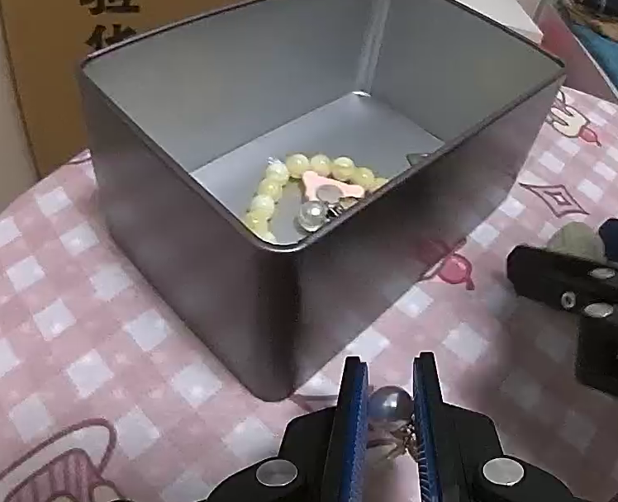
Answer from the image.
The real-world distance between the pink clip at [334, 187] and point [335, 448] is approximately 4.7 in.
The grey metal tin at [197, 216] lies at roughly 4.2 in from the camera.
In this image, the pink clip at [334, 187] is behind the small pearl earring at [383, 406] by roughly 2.6 in.
